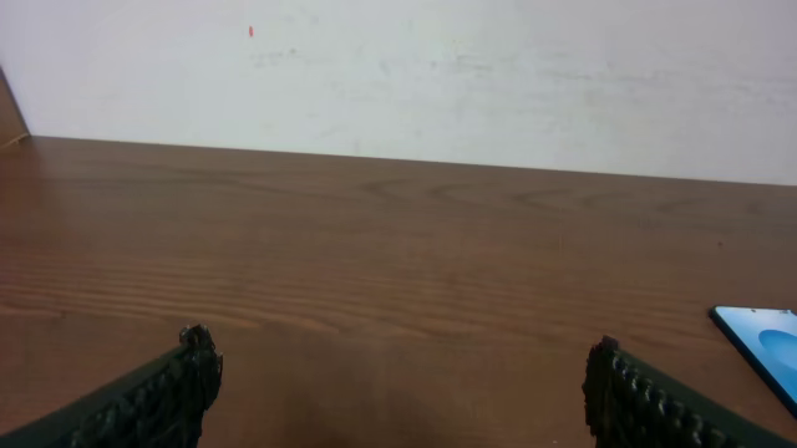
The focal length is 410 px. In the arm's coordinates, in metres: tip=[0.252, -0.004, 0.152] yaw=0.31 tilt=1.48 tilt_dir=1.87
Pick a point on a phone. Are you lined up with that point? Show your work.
Phone: at (760, 330)
Spot straight below the gripper: below the picture
Gap right in the picture ≈ 0.319 m
Gap up in the picture ≈ 0.181 m
Picture right, in the arm's axes = (cos(yaw), sin(yaw)) = (cos(0.31), sin(0.31)) = (0.952, 0.305)
Picture up, in the arm's axes = (-sin(yaw), cos(yaw)) = (-0.305, 0.952)
Move = gap right × picture right + gap up × picture up = 0.319 × (0.952, 0.305) + 0.181 × (-0.305, 0.952) = (0.248, 0.270) m
Goal = tip + move = (0.252, -0.004) + (0.248, 0.270) = (0.500, 0.266) m
Distance to move = √(0.248² + 0.270²) = 0.367 m
Lined up (within 0.02 m)? 0.367 ≥ 0.02, so no
